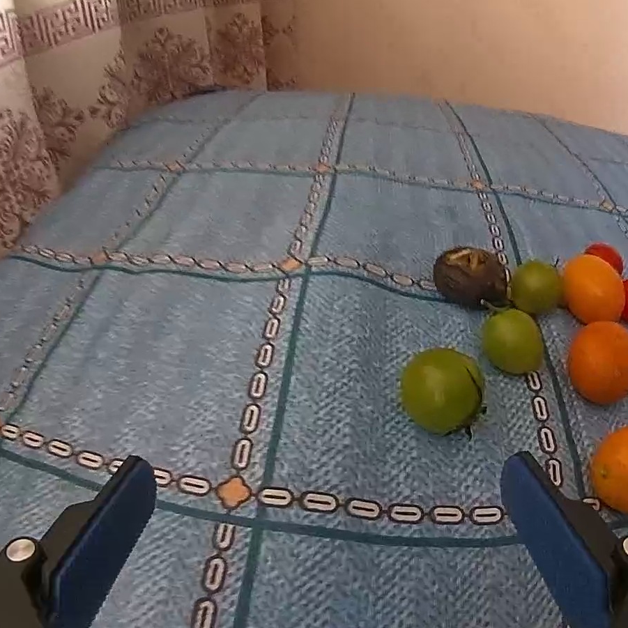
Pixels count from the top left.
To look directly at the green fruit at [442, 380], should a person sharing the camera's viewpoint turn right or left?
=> right
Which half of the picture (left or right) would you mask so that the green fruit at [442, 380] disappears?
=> right
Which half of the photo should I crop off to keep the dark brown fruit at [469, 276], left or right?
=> left
